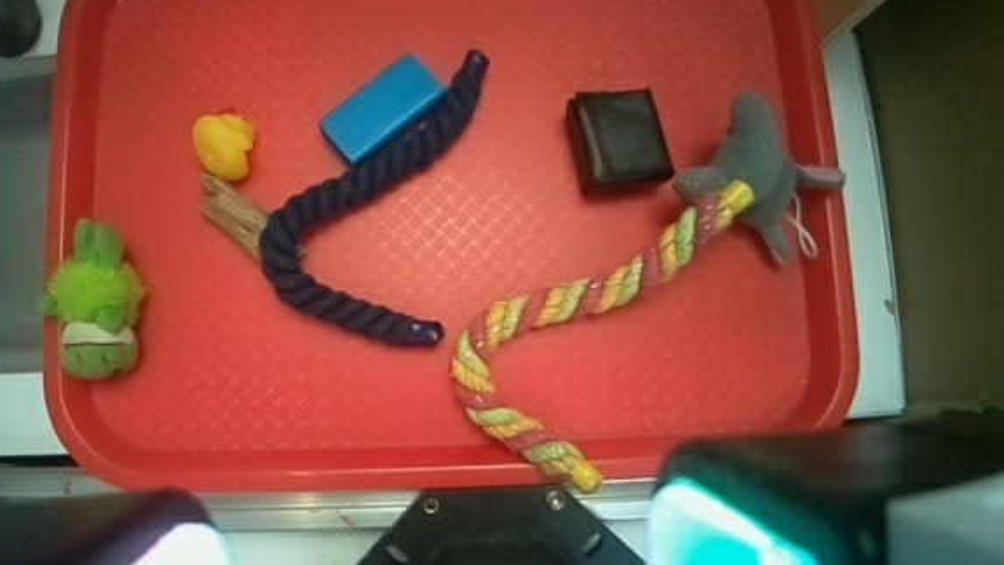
Reading the scene right to left like a line of text, which comes first, the yellow duck or the blue block at <400, 96>?

The blue block

If the yellow duck were spun around to face directly away from the blue block at <400, 96>, which side of the picture would it be facing, left or right?

Left

